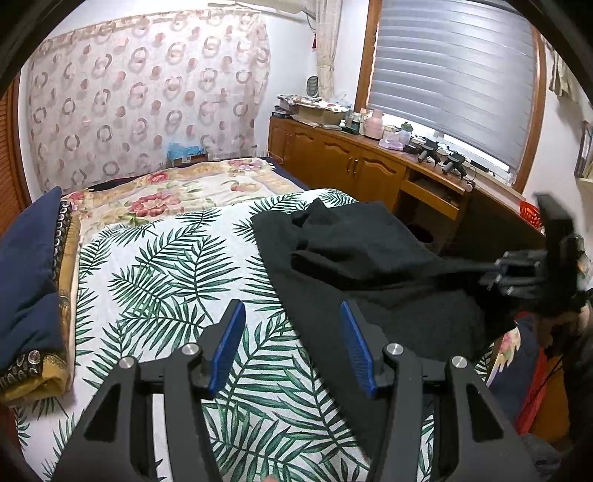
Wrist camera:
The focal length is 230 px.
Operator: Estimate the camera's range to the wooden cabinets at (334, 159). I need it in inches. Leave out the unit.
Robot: 62.6
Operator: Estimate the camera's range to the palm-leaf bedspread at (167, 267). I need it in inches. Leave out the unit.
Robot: 10.4
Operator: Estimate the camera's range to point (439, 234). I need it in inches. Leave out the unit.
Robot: 55.5
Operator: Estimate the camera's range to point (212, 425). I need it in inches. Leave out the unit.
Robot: 5.2
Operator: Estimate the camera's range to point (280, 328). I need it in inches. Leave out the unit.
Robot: 8.7
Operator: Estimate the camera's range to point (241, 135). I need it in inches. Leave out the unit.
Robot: 76.6
